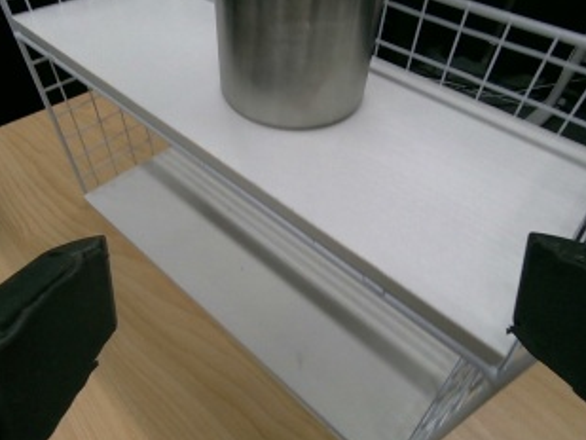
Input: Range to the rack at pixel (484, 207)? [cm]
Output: 20.0
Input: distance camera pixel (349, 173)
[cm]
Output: 20.7
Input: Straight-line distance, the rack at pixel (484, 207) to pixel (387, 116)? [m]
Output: 0.078
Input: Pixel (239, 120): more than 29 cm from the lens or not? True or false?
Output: False
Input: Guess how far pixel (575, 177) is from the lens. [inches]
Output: 8.9
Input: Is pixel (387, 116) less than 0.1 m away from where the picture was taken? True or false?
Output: False
